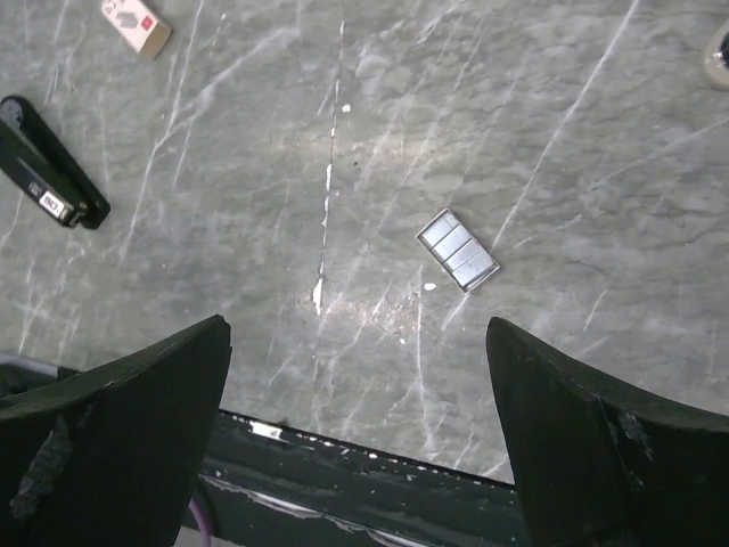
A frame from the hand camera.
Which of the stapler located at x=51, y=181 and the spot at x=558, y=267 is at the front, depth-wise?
The spot at x=558, y=267.
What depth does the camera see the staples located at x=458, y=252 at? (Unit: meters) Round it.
That's 0.31 m.
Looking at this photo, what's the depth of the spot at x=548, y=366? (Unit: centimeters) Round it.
The depth is 10 cm.
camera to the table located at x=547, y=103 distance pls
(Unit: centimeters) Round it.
29 cm or so.
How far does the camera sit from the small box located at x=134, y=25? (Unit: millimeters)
The small box located at x=134, y=25 sits about 353 mm away.
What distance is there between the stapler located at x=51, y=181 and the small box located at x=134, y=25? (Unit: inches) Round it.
~6 in
